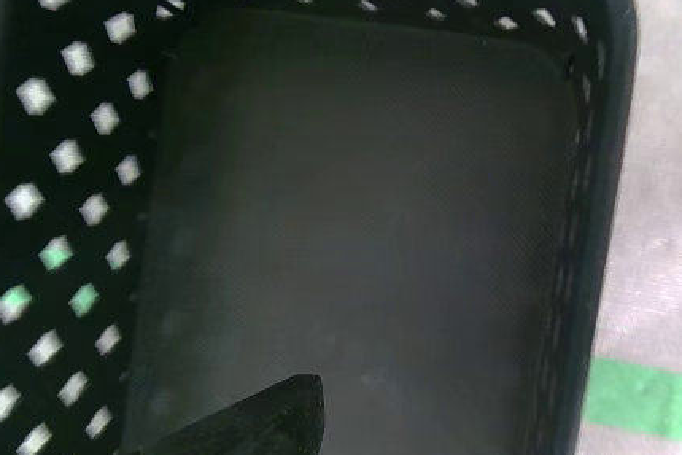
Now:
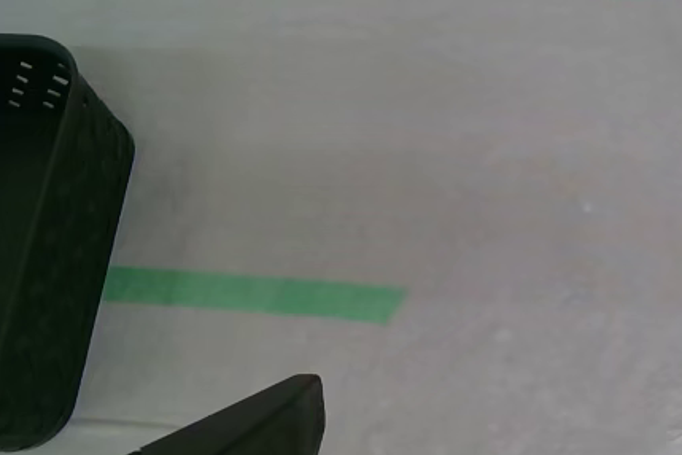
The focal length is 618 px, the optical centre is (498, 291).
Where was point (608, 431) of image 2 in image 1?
out of view
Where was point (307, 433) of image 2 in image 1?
on the gripper
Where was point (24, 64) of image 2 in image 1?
out of view
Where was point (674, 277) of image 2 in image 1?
out of view
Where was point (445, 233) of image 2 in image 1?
out of view
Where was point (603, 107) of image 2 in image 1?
out of view
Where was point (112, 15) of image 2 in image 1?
out of view
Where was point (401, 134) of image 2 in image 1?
out of view
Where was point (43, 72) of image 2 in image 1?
out of view
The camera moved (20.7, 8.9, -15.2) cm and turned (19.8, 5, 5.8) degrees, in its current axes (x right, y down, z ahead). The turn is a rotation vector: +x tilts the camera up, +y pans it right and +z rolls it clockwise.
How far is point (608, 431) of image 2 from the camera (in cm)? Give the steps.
Same point in image 1: out of view, so can't triangulate
Depth by eye ≈ 29.2 cm
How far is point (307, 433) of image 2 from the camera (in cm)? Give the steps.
Same point in image 1: it moves with the camera, so can't triangulate
Depth by eye ≈ 9.9 cm
